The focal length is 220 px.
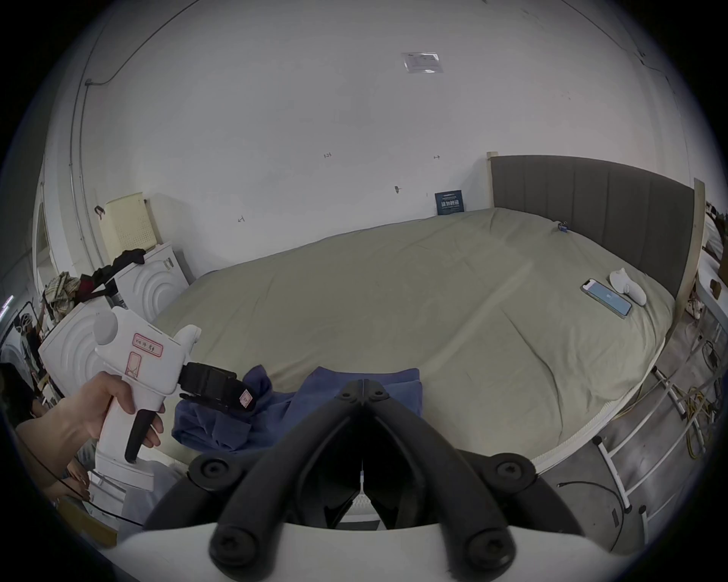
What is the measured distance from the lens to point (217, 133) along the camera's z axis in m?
0.890

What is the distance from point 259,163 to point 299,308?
1032mm

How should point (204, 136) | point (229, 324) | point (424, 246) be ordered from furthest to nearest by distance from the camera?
point (204, 136)
point (424, 246)
point (229, 324)

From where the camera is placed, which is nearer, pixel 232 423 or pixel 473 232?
pixel 232 423

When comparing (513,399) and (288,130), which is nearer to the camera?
(513,399)

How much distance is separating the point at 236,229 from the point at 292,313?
104.3 centimetres

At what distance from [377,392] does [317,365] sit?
0.975ft

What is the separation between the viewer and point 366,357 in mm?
360

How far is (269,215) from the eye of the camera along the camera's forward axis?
1.183 meters

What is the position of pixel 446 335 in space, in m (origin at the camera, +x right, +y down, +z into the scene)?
(0.147, 0.078, 0.360)

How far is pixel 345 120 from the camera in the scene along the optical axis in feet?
3.070

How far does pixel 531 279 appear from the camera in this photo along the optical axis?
0.414 metres

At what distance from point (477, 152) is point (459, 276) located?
1.049 meters

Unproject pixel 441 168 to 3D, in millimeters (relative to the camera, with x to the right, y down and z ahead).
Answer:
(447, -717, 1069)

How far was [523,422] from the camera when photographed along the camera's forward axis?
0.190m

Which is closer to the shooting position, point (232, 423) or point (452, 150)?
point (232, 423)

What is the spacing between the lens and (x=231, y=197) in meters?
1.106

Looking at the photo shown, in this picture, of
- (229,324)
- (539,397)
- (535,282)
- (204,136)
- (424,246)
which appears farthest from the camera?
(204,136)

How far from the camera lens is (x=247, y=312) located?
1.953 ft

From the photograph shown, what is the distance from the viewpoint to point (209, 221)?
3.838 ft

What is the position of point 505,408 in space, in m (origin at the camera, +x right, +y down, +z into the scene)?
(0.186, 0.154, 0.215)

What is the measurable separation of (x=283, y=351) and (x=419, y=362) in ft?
0.883

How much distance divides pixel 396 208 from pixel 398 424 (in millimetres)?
1252
